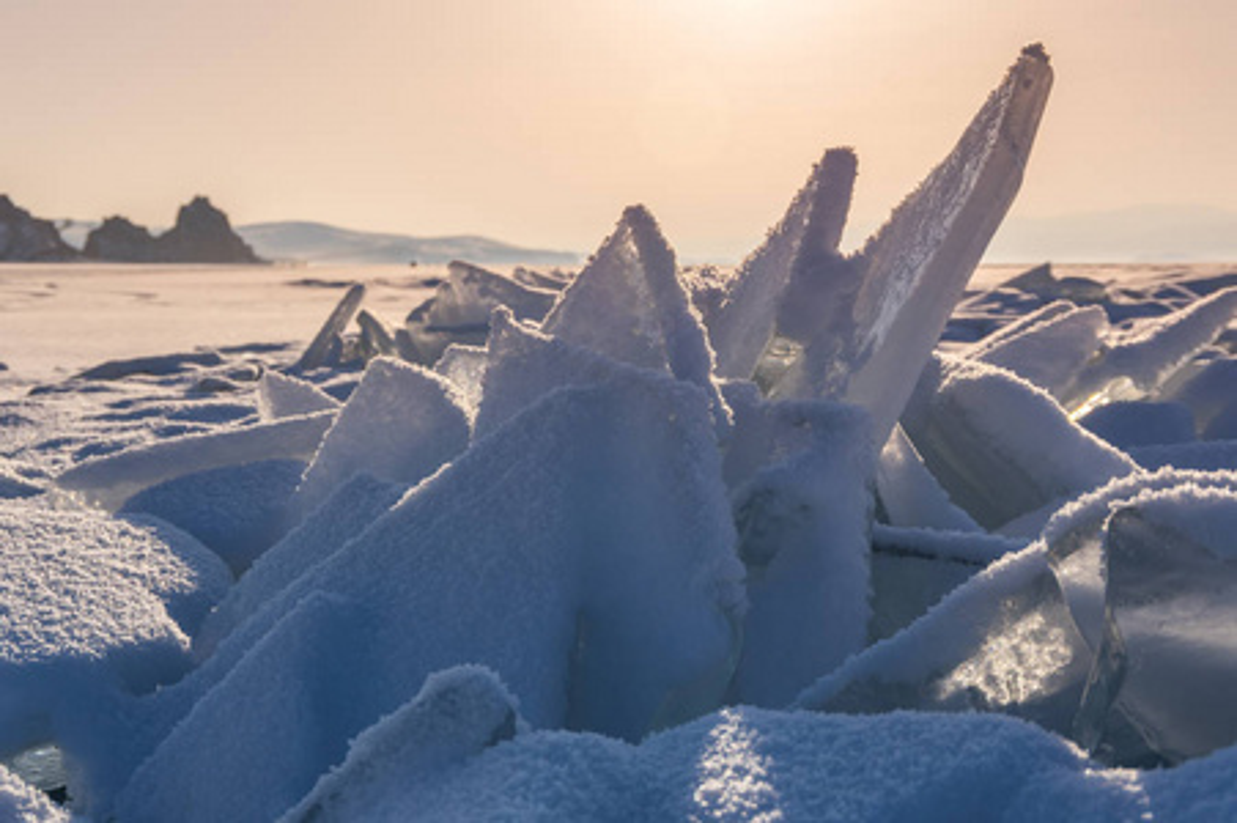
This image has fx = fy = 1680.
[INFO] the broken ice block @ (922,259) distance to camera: 2.6 metres
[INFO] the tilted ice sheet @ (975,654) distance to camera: 2.0 metres
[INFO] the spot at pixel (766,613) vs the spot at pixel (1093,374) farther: the spot at pixel (1093,374)
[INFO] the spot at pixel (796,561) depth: 2.3 metres
